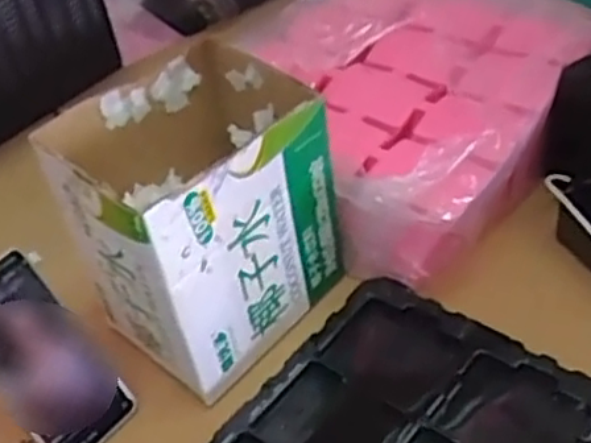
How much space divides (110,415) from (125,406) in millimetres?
15

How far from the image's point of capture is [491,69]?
0.844 meters

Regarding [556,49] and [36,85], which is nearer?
[556,49]

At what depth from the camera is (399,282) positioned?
2.450 ft

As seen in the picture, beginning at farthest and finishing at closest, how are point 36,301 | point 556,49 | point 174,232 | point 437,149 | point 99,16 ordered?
point 99,16 > point 556,49 > point 437,149 > point 36,301 > point 174,232

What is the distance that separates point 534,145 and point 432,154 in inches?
4.62

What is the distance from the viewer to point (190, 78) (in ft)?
2.401

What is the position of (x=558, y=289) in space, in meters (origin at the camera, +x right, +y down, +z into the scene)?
(0.233, 0.060, 0.745)

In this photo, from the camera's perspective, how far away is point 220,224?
0.617 metres

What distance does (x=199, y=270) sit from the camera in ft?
2.033

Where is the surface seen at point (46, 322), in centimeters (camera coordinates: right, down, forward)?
(-19.3, 7.8, 66.2)

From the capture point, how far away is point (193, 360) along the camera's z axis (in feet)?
2.157

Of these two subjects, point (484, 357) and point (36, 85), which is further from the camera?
point (36, 85)

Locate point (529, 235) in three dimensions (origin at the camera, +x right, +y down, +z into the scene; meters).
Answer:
(0.223, 0.013, 0.802)

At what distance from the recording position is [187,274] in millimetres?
607

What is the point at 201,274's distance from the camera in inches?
24.55

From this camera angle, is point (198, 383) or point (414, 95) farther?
point (414, 95)

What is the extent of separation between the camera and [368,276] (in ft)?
2.526

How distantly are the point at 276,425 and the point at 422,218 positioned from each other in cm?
25.4

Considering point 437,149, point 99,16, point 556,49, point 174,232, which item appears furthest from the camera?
point 99,16

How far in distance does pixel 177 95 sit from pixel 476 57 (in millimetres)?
325

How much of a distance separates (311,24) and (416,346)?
1.188 ft

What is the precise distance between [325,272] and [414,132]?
0.157 metres
